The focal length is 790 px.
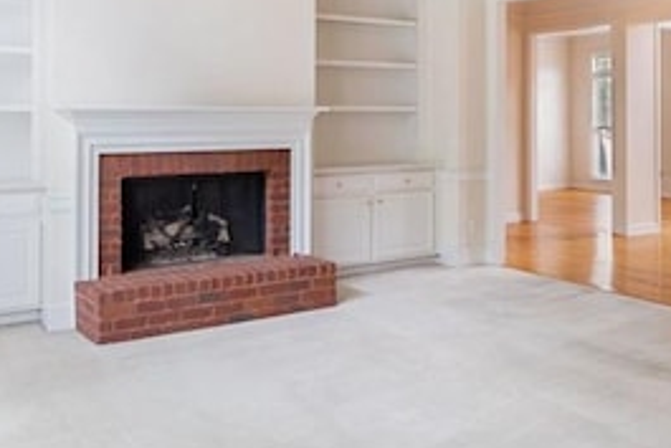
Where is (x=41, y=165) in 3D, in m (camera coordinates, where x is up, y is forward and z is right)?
(0.39, 5.03, -1.84)

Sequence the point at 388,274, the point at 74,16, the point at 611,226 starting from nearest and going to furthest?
1. the point at 74,16
2. the point at 388,274
3. the point at 611,226

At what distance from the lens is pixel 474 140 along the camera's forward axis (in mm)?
6723

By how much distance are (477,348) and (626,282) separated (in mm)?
2227

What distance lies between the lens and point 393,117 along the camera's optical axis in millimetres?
6943

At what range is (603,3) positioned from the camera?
8492mm

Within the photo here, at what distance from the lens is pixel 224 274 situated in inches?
200

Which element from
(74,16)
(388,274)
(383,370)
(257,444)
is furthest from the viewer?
(388,274)

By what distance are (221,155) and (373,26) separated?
2.16m

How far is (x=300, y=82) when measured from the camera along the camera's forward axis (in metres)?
5.79

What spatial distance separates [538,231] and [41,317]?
5569 millimetres

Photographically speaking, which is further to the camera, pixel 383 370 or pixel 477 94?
pixel 477 94

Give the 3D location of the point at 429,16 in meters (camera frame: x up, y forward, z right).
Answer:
(1.84, 6.70, 0.83)

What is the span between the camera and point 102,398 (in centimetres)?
381

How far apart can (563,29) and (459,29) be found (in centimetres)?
308

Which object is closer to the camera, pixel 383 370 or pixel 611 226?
pixel 383 370

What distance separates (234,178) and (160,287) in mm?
1210

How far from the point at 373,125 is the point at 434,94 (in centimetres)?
60

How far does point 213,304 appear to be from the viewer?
504 cm

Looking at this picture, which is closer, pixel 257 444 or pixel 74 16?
pixel 257 444

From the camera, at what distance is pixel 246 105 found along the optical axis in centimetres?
557

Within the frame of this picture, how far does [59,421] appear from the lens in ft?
11.6

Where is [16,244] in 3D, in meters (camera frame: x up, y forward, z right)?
(-0.10, 4.98, -1.95)
